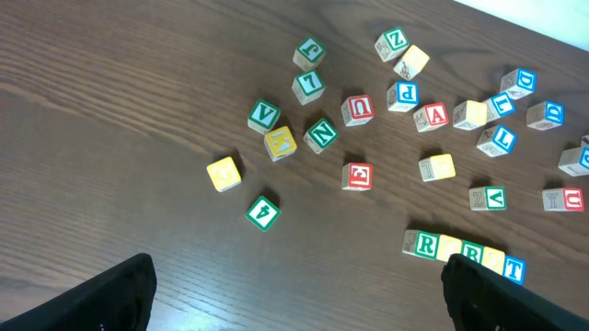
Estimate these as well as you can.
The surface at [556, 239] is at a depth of 42 cm.
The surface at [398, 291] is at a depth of 38 cm.
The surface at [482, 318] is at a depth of 8 cm.
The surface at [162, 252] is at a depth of 34 cm.
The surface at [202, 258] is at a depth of 35 cm.
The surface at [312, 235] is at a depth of 37 cm.
